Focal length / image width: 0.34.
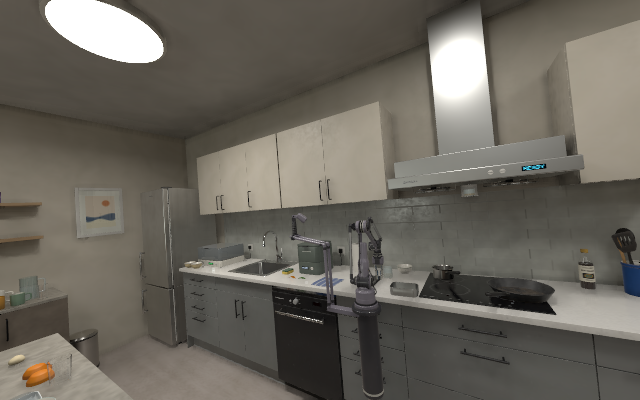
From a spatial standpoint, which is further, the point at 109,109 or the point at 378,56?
the point at 109,109

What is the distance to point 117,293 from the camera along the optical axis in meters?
2.851

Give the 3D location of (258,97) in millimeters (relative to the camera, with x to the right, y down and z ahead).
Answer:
(-657, -1095, 2517)

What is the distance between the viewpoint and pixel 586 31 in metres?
1.381

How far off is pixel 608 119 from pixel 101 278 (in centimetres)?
443.0

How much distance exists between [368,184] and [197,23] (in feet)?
5.044

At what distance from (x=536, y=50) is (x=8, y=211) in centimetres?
450.7

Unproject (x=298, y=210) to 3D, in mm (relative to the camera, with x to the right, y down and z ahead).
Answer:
(-231, 113, 2530)

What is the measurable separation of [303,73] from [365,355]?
2.205 m

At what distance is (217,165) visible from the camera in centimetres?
273.8

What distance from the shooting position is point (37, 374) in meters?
0.935

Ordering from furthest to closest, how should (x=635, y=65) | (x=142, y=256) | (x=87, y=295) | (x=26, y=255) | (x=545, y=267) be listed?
(x=142, y=256) → (x=87, y=295) → (x=26, y=255) → (x=545, y=267) → (x=635, y=65)

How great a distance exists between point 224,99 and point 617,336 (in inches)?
123.41

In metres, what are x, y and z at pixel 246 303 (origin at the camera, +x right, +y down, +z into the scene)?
(-0.668, 0.941, 2.143)

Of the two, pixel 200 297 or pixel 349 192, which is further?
pixel 200 297

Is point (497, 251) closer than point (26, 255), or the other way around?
point (497, 251)

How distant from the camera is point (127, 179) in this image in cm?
302.7

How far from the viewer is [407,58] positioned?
1914 mm

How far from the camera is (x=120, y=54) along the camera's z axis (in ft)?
5.344

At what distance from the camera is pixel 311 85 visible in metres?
2.355

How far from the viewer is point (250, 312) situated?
211.7 centimetres

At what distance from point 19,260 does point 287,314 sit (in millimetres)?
2687

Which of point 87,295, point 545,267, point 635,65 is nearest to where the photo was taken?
point 635,65
